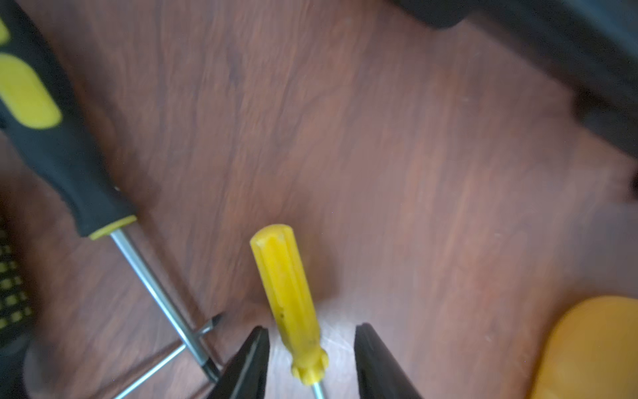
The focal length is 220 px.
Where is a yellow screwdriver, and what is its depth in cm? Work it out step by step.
Position in the image: (290, 297)
Opposite edges: (274, 318), (314, 307)
Size in pixels = sqrt((314 - 274)^2 + (318 - 307)^2) = 41 px
Actual size: about 1.7 cm
Depth = focal length * actual size / size in pixels = 220 * 1.7 / 41 = 9.1 cm
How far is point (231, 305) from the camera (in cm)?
10.4
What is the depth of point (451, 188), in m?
0.12
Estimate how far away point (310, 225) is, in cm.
10.8
